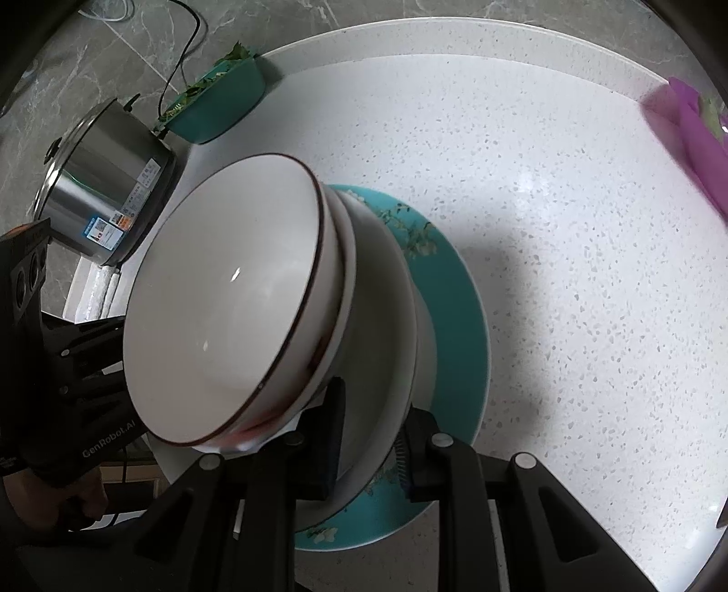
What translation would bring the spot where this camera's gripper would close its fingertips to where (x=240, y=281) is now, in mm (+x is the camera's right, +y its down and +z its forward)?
(-67, -53, 4)

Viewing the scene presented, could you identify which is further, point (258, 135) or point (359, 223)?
point (258, 135)

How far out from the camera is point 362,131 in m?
0.206

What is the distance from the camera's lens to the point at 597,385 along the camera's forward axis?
103 mm

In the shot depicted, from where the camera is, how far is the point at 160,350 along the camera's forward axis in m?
0.100

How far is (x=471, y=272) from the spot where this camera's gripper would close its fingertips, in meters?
0.082

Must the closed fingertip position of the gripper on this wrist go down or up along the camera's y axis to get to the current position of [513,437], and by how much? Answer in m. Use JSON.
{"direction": "down", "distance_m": 0.026}

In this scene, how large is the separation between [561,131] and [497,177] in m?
0.096

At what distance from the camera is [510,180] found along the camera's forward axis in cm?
14.7

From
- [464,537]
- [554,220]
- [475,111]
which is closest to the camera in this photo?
[464,537]

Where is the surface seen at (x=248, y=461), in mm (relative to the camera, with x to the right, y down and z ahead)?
(-35, 44, 69)

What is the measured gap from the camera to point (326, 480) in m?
0.062

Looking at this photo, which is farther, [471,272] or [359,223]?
[471,272]

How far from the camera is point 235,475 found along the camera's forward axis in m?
0.062

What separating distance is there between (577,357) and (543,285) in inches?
1.69

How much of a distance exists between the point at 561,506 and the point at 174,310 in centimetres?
16.7

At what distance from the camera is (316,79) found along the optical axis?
0.923 ft

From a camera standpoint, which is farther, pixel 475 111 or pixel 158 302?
pixel 475 111

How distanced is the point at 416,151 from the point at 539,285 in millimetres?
131

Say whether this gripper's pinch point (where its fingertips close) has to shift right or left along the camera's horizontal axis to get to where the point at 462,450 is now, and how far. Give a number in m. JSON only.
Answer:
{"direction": "right", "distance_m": 0.026}

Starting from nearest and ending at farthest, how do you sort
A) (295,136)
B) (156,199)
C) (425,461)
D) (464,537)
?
1. (464,537)
2. (425,461)
3. (295,136)
4. (156,199)

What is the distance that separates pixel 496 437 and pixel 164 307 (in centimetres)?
17.6

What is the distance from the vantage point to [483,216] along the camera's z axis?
14.7 cm

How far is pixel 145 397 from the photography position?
7.9 centimetres

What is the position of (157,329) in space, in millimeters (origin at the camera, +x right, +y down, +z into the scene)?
(-98, 8, 103)

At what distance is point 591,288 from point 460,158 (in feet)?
0.401

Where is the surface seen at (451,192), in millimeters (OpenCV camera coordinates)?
(55, -77, 159)
